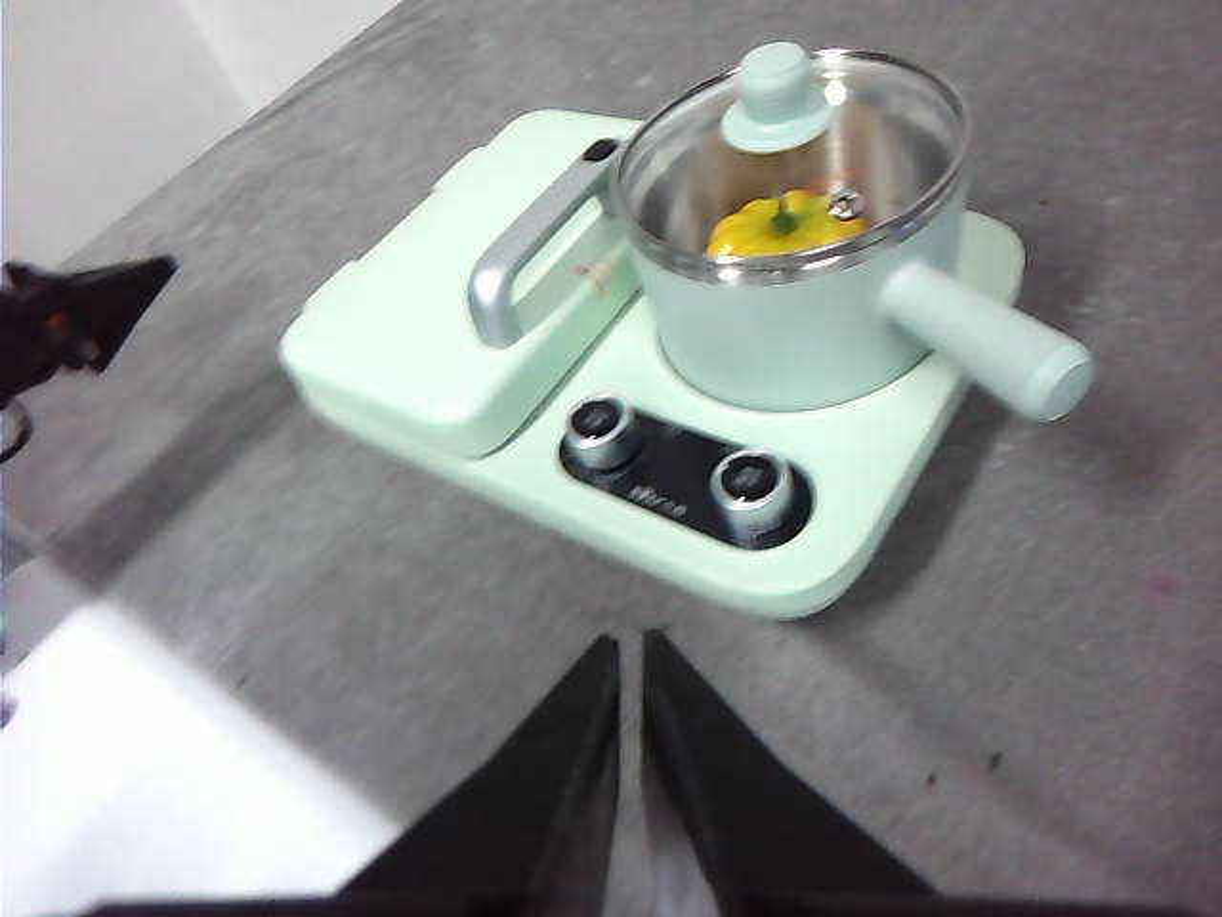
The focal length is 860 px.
**Question:** Let's figure out how wide the lid near (804, 161) is. Give it in millimetres. No need to be exact.
**Answer:** 95 millimetres

